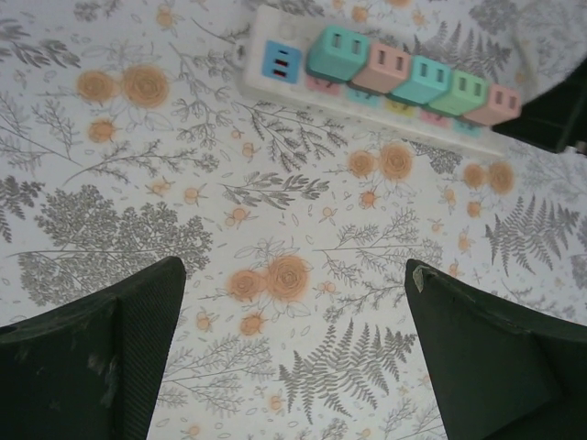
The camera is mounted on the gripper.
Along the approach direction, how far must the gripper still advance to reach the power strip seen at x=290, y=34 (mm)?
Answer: 267 mm
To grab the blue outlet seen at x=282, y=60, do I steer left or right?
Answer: left
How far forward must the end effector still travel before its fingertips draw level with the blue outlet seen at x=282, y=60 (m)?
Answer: 0.244 m
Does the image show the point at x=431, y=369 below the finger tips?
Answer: yes
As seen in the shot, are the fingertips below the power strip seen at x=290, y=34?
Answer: yes
